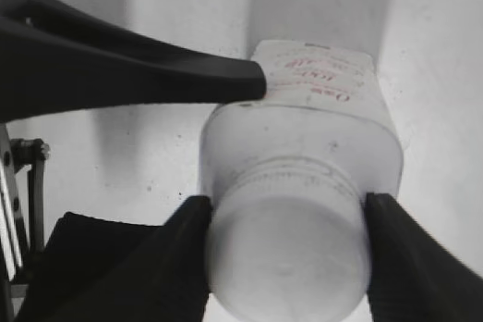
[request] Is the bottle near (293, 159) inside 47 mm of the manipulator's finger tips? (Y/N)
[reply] Y
